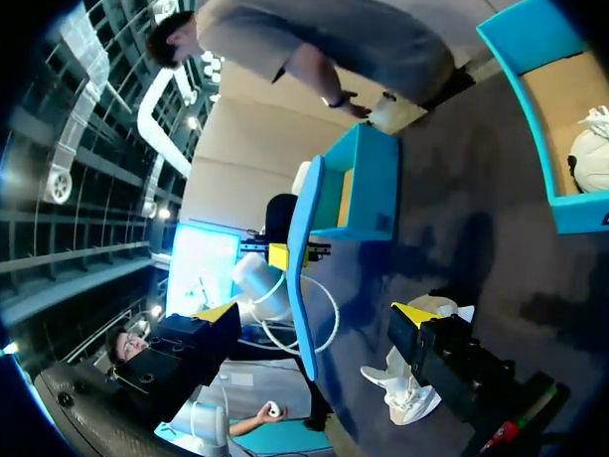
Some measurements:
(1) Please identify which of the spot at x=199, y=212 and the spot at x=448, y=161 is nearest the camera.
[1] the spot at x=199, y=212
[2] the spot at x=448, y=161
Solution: [2]
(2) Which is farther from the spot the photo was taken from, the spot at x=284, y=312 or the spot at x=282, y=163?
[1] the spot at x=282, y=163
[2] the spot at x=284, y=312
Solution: [1]
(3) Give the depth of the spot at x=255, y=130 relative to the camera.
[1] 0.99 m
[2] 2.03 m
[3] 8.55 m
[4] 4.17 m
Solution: [2]
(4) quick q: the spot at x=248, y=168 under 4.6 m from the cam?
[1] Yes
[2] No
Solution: [1]
